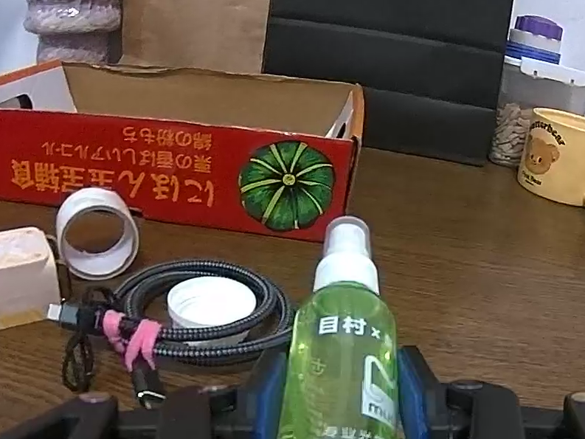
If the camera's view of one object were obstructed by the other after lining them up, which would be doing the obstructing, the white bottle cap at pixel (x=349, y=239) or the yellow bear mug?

the white bottle cap

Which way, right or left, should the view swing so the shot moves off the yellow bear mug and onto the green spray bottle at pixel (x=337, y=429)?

left

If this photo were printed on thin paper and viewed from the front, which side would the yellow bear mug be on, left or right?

right

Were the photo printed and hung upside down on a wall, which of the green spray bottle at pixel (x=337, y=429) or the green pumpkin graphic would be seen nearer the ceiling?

the green spray bottle

